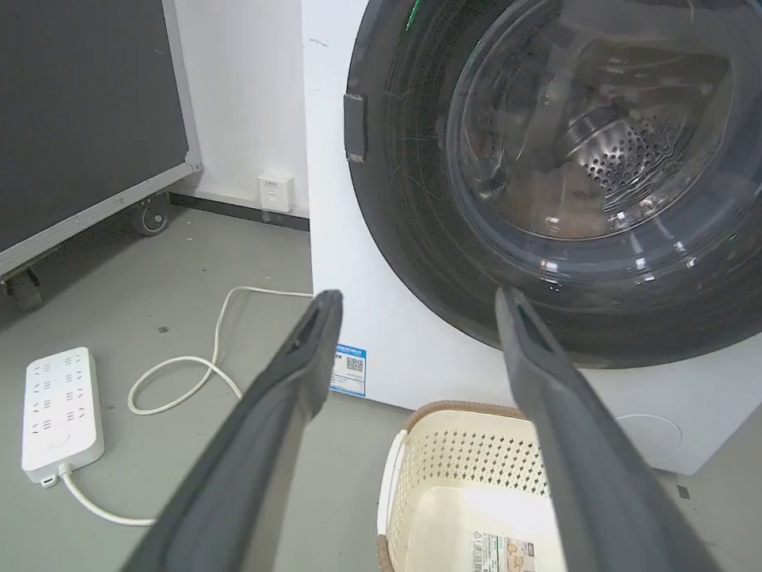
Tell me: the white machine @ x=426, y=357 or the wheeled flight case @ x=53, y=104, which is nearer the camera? The white machine.
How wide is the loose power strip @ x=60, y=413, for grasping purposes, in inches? It's about 4 inches across.
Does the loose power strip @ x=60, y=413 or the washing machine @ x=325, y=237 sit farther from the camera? The farther one is the loose power strip.
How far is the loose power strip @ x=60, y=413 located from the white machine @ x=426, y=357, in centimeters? approx 58 centimeters
